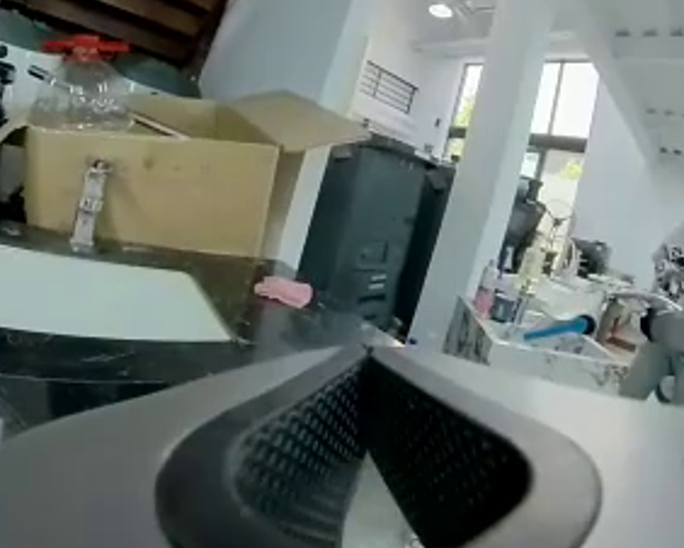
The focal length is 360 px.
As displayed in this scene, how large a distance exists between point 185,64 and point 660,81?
167.98 inches

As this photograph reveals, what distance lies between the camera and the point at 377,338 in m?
0.68

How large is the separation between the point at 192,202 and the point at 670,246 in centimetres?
183.6

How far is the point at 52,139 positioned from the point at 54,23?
81.48 inches

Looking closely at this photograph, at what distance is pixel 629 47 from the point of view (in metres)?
2.08

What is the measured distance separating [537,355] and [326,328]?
618 mm

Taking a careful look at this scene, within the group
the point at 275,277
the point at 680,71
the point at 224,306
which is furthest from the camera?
the point at 680,71

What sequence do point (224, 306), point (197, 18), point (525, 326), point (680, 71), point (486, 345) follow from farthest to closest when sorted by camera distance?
1. point (680, 71)
2. point (197, 18)
3. point (525, 326)
4. point (486, 345)
5. point (224, 306)

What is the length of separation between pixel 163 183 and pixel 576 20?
109.03 inches

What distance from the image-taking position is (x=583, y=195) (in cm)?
522.6

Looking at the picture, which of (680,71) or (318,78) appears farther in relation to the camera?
(680,71)

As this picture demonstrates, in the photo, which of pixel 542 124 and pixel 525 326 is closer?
pixel 525 326

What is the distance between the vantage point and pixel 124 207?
0.71 m

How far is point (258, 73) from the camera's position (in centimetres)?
149.0

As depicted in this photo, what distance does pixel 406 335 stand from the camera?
6.465 feet

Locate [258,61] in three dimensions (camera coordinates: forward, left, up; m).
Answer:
(1.507, 0.412, 0.981)

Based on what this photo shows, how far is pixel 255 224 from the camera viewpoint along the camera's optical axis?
2.910ft

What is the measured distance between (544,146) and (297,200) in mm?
5876

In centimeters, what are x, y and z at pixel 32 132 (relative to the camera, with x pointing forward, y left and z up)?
(55.4, 60.3, 23.5)

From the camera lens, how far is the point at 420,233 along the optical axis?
1908 mm

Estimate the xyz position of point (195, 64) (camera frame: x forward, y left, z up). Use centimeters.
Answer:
(220.2, 107.0, 142.8)

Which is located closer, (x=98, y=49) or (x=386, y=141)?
(x=98, y=49)

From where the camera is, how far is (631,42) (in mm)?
2054
